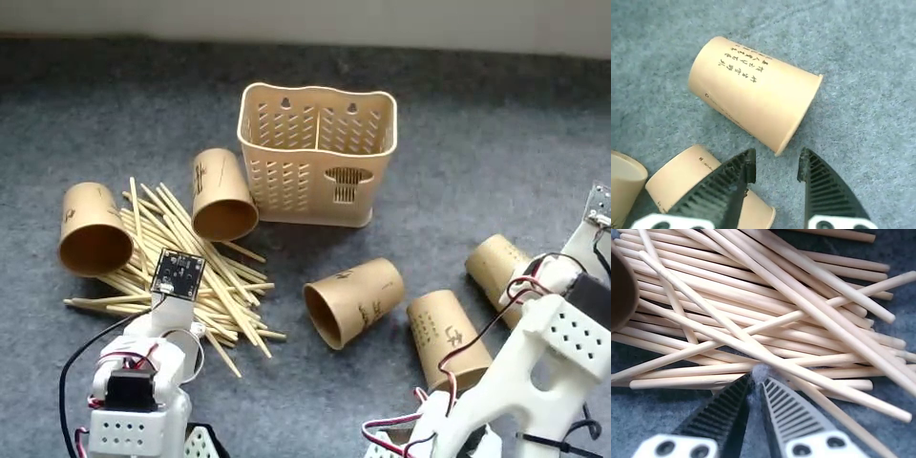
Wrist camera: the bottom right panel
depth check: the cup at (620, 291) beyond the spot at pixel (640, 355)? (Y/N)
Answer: N
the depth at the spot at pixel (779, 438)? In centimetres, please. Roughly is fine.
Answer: About 7 cm
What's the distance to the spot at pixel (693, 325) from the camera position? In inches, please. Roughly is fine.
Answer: About 5 in
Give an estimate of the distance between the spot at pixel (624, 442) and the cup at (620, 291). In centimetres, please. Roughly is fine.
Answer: About 10 cm
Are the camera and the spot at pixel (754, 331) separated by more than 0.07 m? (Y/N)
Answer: Y
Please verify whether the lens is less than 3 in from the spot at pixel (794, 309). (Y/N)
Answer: N
